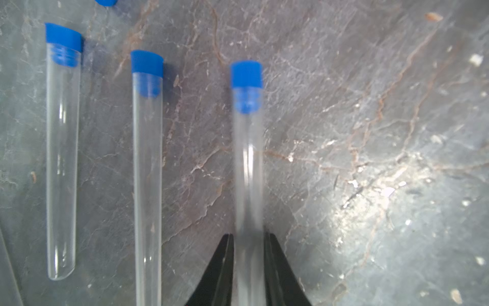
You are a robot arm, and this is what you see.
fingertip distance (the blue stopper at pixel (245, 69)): 8.9 centimeters
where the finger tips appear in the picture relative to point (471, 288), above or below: Above
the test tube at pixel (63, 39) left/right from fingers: Left by 11.3 centimeters
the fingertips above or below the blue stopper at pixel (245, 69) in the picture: Below
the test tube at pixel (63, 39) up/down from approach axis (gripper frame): Up by 9.6 centimeters
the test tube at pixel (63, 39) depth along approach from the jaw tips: 5.9 centimeters
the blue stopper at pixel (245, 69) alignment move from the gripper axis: Left by 0.1 centimeters and up by 8.2 centimeters
